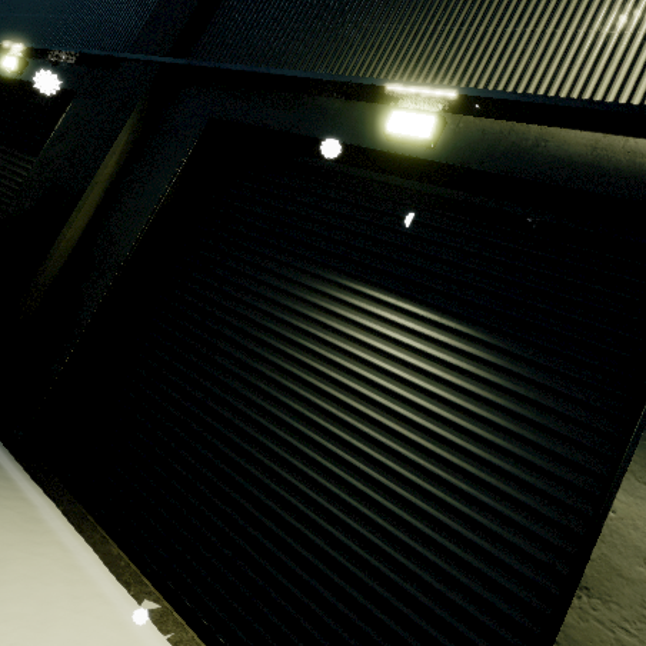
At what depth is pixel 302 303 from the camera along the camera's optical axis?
4.47 m

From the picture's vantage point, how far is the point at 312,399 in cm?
414

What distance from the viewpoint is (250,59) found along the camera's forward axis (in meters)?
5.33

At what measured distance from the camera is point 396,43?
4.49 m

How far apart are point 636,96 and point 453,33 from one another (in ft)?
5.67

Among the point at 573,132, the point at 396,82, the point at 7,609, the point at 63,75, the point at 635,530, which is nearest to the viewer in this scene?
the point at 635,530

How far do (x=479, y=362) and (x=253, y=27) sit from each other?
486cm

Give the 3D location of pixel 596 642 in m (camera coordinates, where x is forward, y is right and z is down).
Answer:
(2.69, 1.50, 1.75)

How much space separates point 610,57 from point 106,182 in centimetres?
547

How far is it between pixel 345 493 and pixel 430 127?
3.14m

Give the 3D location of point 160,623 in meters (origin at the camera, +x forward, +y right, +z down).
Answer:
(3.85, -1.34, 2.46)

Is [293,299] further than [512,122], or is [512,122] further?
[293,299]

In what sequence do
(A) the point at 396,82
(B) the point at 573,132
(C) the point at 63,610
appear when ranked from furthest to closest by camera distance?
(A) the point at 396,82, (B) the point at 573,132, (C) the point at 63,610

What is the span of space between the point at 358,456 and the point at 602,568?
172 cm

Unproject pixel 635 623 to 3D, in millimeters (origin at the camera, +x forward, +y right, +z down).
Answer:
(2655, 1685, 1620)

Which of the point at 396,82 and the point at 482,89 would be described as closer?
the point at 482,89

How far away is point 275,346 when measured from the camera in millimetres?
4451

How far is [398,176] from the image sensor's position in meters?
4.53

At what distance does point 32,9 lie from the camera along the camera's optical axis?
27.9ft

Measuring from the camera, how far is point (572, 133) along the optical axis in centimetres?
353

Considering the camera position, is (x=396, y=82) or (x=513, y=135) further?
(x=396, y=82)

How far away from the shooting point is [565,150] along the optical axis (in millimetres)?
3517

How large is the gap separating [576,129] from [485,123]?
0.69 m
